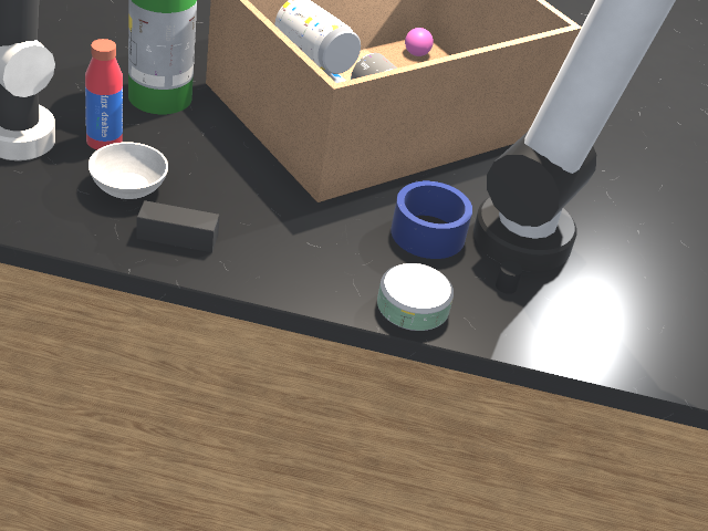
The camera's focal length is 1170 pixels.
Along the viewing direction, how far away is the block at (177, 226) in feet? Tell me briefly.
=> 4.5 ft or so.
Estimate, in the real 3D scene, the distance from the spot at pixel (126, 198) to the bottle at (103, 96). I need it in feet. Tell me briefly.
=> 0.5 ft or so.
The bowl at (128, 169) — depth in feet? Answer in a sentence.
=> I'd say 4.9 ft.
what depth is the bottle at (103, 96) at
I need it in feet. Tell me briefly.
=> Looks like 4.8 ft.
